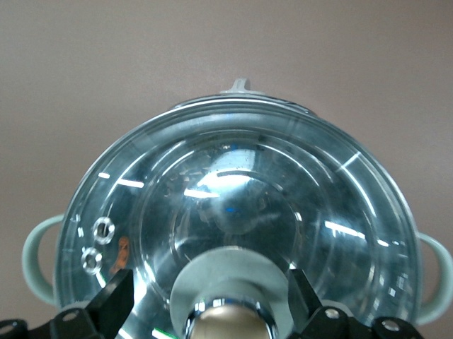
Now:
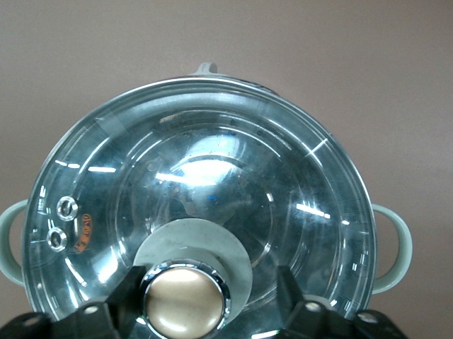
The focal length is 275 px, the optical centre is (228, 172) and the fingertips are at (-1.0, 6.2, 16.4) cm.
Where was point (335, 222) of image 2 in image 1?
[369, 241]
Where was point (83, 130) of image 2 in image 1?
[119, 150]
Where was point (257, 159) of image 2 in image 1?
[285, 175]
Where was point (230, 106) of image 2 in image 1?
[259, 125]
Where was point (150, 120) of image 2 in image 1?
[180, 139]
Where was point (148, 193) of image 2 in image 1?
[173, 208]
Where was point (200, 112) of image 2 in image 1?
[230, 130]
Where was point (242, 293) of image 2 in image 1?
[285, 322]
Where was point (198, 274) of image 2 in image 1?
[242, 309]
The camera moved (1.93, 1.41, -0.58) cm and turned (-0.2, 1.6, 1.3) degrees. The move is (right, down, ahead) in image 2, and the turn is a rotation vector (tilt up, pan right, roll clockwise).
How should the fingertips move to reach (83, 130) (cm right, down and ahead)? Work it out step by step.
Match in image 1: (119, 150)
Lens distortion: small
Without the rotation = (119, 150) rotated by (0.2, -1.6, -1.3) degrees = (109, 151)
Disparity in x = 109 - 83 = 26 px
Pixels from centre = 109 - 228 = -119 px
Depth = (focal length * move right - pixels from centre * move ahead) / disparity = (275 * 1.93 - (-119) * (-0.58)) / 26 = (530.75 - 69.02) / 26 = 461.73 / 26 = 17.8 cm
Right of the camera = (x - centre x) * depth / focal length = (83 - 228) * 17.8 / 275 = -9.4 cm
Down from the camera = (y - centre y) * depth / focal length = (130 - 172) * 17.8 / 275 = -2.7 cm
Offset = (right, down, depth) - fingertips = (-9.4, -2.7, 17.8) - (-1.0, 6.2, 16.4) = (-8.4, -8.9, 1.4) cm
Would closing now pinch that exact spot? no
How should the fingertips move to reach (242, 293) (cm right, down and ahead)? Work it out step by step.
Match in image 1: (285, 322)
Lens distortion: small
Without the rotation = (285, 322) rotated by (0.2, -1.6, -1.3) degrees = (280, 319)
Disparity in x = 280 - 242 = 38 px
Pixels from centre = 280 - 228 = 52 px
Depth = (focal length * move right - pixels from centre * move ahead) / disparity = (275 * 1.93 - 52 * (-0.58)) / 38 = (530.75 - (-30.16)) / 38 = 560.91 / 38 = 14.8 cm
Right of the camera = (x - centre x) * depth / focal length = (242 - 228) * 14.8 / 275 = 0.8 cm
Down from the camera = (y - centre y) * depth / focal length = (293 - 172) * 14.8 / 275 = 6.5 cm
Offset = (right, down, depth) - fingertips = (0.8, 6.5, 14.8) - (-1.0, 6.2, 16.4) = (1.8, 0.3, -1.6) cm
Would closing now pinch that exact spot? yes
